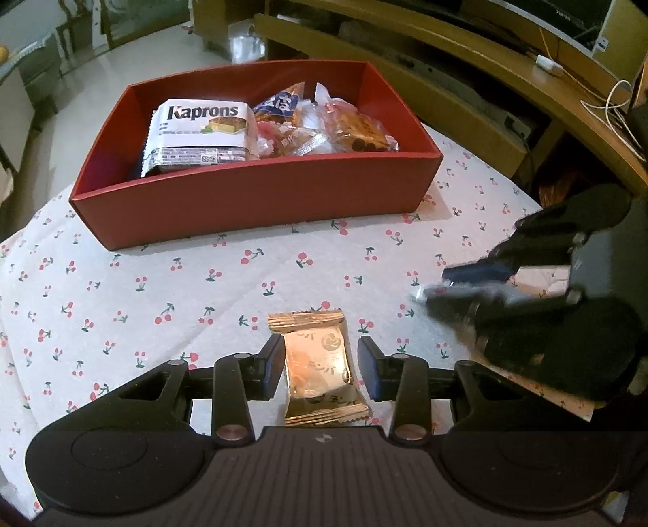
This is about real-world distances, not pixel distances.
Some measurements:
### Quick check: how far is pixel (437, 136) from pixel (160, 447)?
0.405 m.

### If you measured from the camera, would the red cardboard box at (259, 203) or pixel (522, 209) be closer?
The red cardboard box at (259, 203).

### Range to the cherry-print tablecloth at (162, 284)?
0.209 m.

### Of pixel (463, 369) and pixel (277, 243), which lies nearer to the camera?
Pixel (463, 369).

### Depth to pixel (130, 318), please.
0.191 m.

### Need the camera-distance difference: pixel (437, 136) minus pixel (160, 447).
0.294 m.

